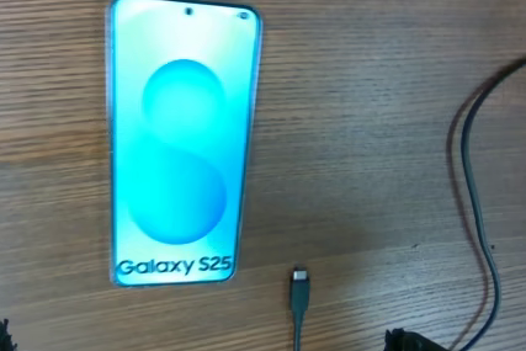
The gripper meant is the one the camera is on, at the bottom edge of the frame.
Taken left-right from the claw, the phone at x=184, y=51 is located 0.4 inches to the left.
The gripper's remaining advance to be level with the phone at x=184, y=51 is 5.0 inches.
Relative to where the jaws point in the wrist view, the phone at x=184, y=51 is 2.2 inches up.
